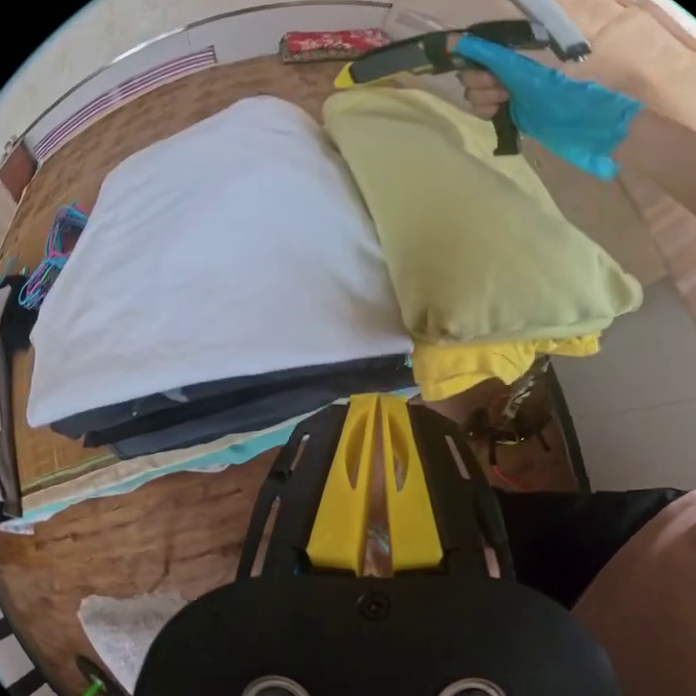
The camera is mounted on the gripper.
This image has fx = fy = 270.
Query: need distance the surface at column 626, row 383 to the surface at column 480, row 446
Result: Approx. 34.7 inches.
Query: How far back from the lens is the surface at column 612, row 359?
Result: Approx. 38.0 inches.
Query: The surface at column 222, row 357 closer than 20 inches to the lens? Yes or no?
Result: Yes.
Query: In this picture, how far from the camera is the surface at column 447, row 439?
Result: Approx. 3.4 inches.
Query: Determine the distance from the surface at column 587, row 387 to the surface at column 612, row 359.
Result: Approx. 9.0 inches.
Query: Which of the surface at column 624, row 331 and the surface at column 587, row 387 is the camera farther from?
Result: The surface at column 587, row 387.
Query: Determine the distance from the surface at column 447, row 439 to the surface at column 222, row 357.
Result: Approx. 6.4 inches.
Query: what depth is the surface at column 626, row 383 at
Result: Approx. 35.7 inches.
